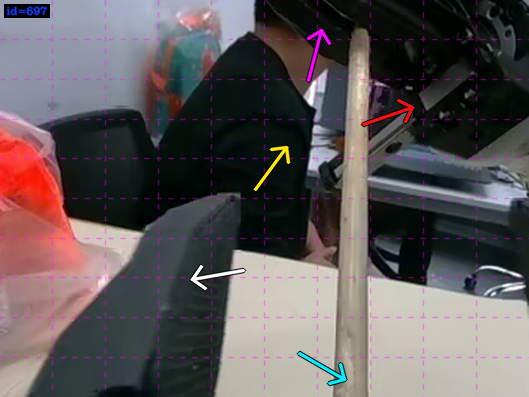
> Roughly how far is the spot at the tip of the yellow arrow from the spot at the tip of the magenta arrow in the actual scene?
approximately 0.738 metres
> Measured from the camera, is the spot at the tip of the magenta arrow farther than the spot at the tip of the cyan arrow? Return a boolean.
true
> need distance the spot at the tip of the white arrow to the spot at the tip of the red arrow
approximately 0.148 metres
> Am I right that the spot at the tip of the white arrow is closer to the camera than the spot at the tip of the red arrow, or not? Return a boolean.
true
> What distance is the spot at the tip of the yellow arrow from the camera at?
approximately 0.898 metres
